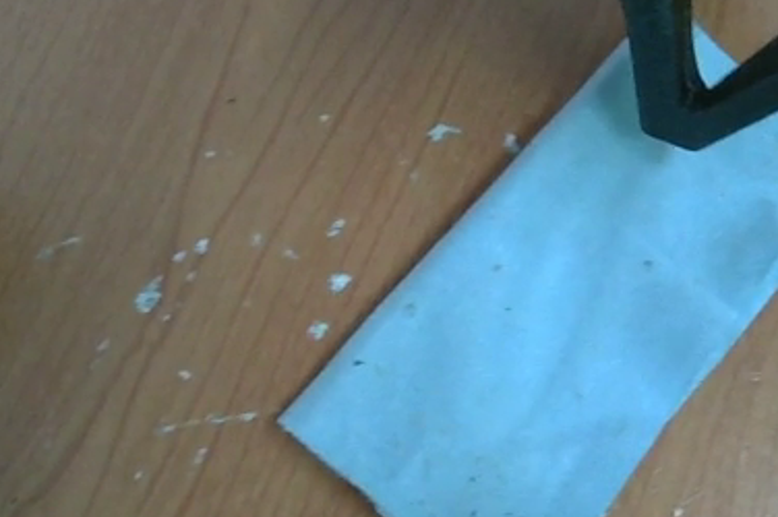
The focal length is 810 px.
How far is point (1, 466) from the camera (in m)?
0.174
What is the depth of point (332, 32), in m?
0.205
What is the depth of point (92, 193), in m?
0.192
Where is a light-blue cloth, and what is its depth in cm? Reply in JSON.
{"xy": [497, 402], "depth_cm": 17.8}
